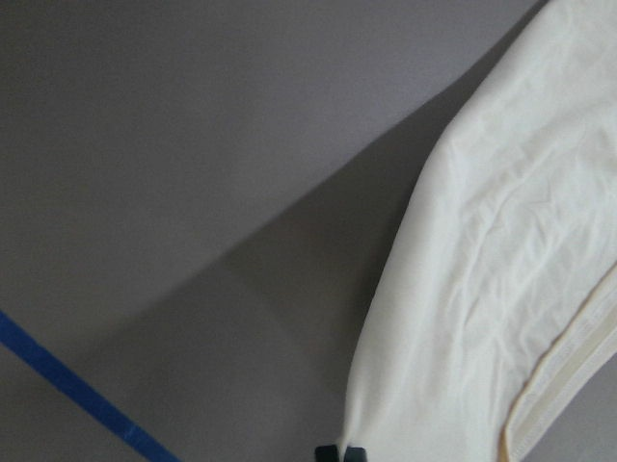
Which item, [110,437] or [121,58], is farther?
[110,437]

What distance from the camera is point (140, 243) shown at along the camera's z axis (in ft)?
0.75

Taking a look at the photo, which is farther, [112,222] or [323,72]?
[323,72]

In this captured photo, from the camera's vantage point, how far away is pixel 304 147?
0.26 meters

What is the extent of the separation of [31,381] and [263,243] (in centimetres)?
13.2

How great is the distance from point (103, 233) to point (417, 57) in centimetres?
21.2

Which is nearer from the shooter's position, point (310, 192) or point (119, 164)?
point (119, 164)

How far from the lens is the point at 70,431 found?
22.2cm

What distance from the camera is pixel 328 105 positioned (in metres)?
0.26

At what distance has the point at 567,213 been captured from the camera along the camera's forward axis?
0.34 meters

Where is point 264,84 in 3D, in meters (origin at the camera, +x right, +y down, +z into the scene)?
(-0.024, -0.081, 0.243)

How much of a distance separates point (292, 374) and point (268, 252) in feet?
0.26

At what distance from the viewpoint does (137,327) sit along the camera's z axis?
231mm

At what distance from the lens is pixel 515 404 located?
0.36m

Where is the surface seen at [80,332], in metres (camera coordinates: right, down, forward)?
(-0.112, 0.049, 0.220)

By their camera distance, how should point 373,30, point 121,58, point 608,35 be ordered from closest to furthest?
point 121,58 → point 373,30 → point 608,35

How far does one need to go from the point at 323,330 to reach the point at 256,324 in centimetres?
4.5

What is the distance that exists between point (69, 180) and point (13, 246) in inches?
1.51

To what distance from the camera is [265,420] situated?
0.904 ft

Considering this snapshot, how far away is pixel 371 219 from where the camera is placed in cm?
28.6

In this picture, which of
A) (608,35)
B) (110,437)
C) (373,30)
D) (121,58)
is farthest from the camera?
(608,35)

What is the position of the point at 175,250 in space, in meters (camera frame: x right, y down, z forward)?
(-0.070, 0.009, 0.237)

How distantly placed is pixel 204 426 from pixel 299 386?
0.06 metres
